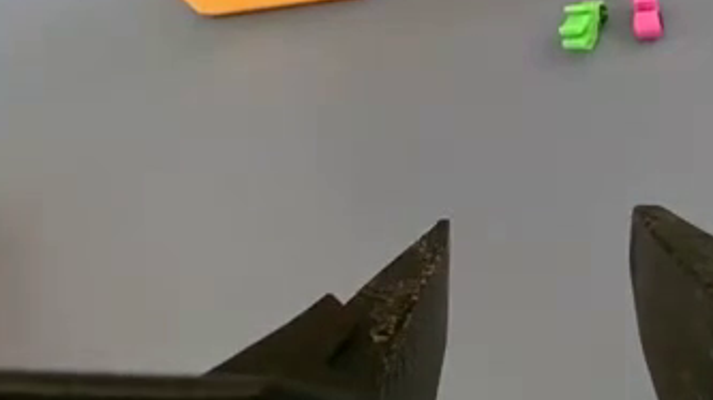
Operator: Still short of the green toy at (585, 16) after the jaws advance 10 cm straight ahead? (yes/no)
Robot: Yes.
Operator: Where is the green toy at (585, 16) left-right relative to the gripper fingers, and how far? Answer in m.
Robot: Right by 0.044 m.
